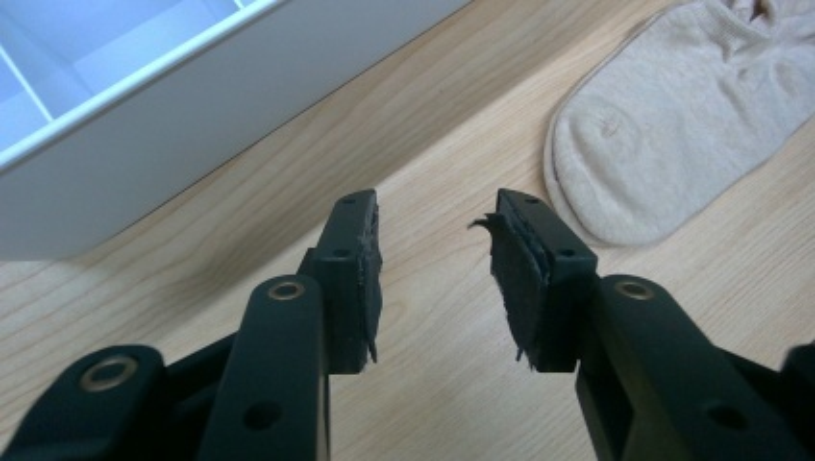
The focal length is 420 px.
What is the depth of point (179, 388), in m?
0.07
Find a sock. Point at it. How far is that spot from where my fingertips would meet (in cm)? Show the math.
Where the fingertips would meet: at (426, 212), depth ≈ 10.8 cm
Sock: at (664, 123), depth ≈ 19.9 cm
Ahead = object depth - fingertip depth = 19.9 - 10.8 = 9.1 cm
Right of the fingertips ≈ 11.8 cm
Down from the fingertips ≈ -4.7 cm
Straight-line distance = √(ahead² + right² + down²) = √(9.1² + 11.8² + (-4.7)²) = 15.6 cm
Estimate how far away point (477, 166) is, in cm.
18.7
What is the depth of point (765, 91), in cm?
20.5
